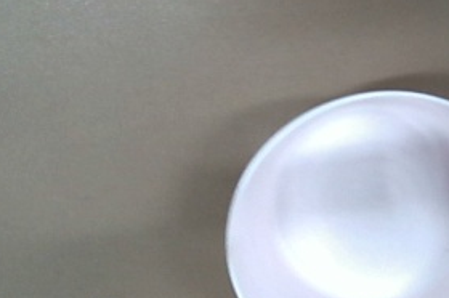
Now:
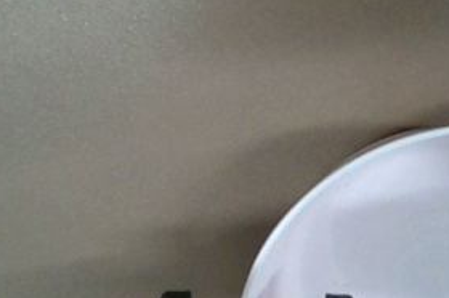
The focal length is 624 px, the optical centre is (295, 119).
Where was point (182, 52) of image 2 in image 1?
[189, 45]
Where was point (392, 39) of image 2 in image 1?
[337, 35]
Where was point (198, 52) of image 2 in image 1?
[200, 45]
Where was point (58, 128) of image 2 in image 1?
[101, 99]
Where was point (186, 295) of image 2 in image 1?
on the gripper
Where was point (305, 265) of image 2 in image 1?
[277, 196]
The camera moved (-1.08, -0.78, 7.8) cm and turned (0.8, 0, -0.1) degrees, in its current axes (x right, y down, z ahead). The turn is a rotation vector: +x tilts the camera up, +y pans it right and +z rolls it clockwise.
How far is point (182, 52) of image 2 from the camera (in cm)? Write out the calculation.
Same point in image 1: (189, 45)
Lens distortion: small
Without the rotation = (189, 45) rotated by (-0.8, 0, 0.1) degrees = (189, 54)
Parallax in x = 189 - 182 = 7 px, too small to triangulate
Depth: about 18.4 cm
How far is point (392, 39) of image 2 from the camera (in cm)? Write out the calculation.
Same point in image 1: (337, 35)
Lens distortion: small
Without the rotation = (337, 35) rotated by (-0.8, 0, 0.1) degrees = (337, 44)
Parallax in x = 337 - 392 = -55 px
Pixels from centre = 337 - 295 = 42 px
Depth = (focal length * move right - pixels from centre * move ahead) / parallax = (624 * (-1.08) - 42 * 7.8) / (-55) = (-673.92 - 327.6) / (-55) = -1001.52 / (-55) = 18.2 cm
